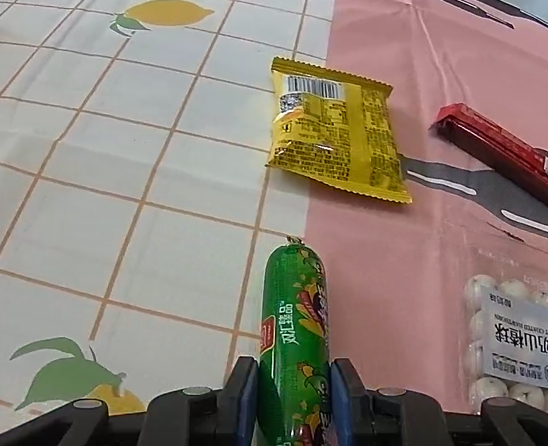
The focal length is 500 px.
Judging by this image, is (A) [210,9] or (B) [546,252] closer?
(B) [546,252]

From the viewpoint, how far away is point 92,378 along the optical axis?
154 millimetres

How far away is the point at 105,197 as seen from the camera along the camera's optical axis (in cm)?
20.2

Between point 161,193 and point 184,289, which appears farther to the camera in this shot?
point 161,193

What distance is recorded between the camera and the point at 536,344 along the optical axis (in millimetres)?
178

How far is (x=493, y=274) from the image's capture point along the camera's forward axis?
0.715 ft

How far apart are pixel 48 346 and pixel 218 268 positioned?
0.233 feet

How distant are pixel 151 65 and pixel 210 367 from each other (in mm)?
175

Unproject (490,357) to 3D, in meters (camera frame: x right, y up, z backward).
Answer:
(0.081, -0.050, -0.170)

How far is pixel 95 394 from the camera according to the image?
0.151 metres

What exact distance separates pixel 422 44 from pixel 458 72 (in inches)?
1.38

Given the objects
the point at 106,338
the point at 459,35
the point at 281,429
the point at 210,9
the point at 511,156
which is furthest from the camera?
the point at 459,35

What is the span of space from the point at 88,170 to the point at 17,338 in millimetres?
82

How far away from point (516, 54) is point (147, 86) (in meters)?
0.313

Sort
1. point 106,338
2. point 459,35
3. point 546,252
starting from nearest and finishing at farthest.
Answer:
point 106,338 → point 546,252 → point 459,35

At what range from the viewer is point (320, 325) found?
15.6cm

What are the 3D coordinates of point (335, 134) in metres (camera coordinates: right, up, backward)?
(0.029, 0.043, -0.236)

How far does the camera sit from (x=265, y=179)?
22.6cm

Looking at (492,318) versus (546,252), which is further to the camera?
(546,252)

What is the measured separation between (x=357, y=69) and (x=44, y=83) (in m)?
0.186

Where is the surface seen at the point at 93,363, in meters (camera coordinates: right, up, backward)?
(-0.062, -0.047, -0.157)

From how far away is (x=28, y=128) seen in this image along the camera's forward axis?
218mm

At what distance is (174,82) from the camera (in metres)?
0.258
